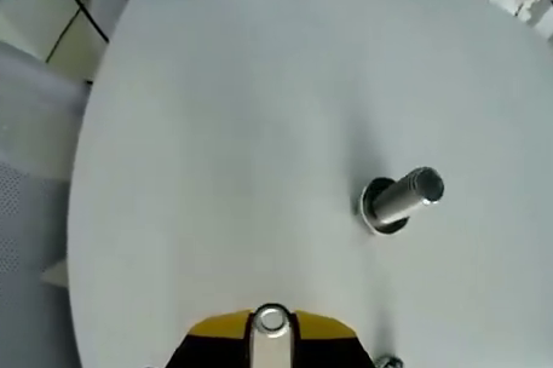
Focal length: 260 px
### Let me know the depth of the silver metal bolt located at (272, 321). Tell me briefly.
The camera is separated from the silver metal bolt located at (272, 321) by 0.122 m.

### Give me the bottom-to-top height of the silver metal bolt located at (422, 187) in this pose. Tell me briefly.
The silver metal bolt located at (422, 187) stands 0.066 m high.

